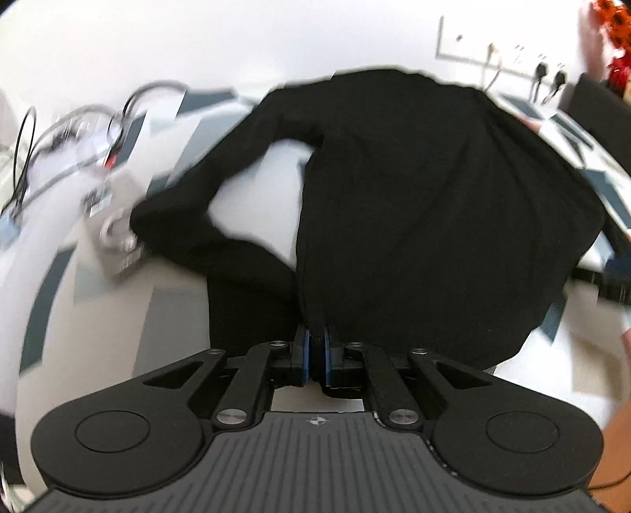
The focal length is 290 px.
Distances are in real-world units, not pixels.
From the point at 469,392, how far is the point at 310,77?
0.544 meters

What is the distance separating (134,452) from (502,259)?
0.250 meters

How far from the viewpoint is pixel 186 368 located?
83 millimetres

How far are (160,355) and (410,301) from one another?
17.4 cm

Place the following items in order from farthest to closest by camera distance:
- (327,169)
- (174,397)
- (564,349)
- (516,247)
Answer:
(327,169) > (516,247) > (564,349) > (174,397)

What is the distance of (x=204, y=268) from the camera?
0.198m

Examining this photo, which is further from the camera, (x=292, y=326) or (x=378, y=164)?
(x=378, y=164)

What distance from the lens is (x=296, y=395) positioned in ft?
0.506

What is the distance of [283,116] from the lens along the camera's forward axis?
32.0 cm

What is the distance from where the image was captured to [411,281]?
193 millimetres

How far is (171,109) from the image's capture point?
1.328 ft

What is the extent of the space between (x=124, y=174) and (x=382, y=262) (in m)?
0.327

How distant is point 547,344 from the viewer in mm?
165

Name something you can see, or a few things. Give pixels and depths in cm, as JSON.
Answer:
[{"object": "phone", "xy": [114, 233], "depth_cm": 23.0}, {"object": "black sweater", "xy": [414, 205], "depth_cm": 23.4}, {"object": "worktop", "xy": [98, 323], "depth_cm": 18.5}]

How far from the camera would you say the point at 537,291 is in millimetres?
188

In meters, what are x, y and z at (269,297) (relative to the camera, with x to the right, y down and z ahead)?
(-0.031, 0.022, 0.188)

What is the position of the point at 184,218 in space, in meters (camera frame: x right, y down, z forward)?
(-0.105, -0.036, 0.214)

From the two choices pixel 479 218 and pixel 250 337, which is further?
pixel 479 218
